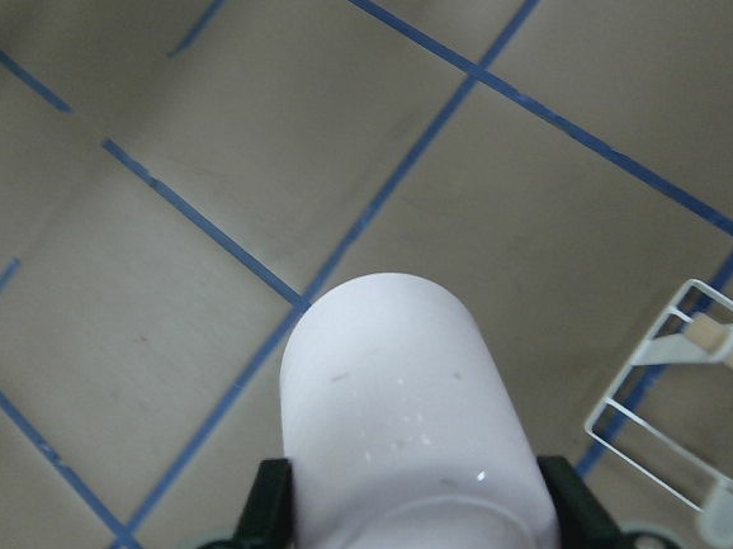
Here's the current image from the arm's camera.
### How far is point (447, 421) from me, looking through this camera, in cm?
Approximately 13.7 cm.

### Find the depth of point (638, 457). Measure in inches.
Approximately 16.1 in.

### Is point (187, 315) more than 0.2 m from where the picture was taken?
Yes.

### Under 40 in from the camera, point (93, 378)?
Yes.

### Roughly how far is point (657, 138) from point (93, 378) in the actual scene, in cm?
Approximately 50.2 cm.

